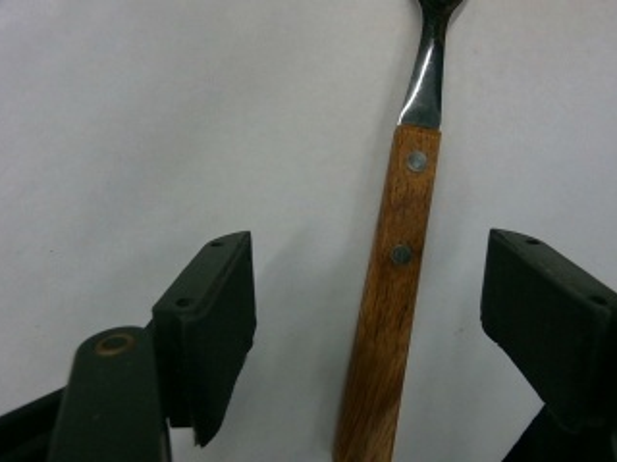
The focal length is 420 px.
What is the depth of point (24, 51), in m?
0.12
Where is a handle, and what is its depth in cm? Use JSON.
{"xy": [367, 422], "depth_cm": 11.5}
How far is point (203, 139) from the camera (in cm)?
12.7
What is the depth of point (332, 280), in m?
0.12
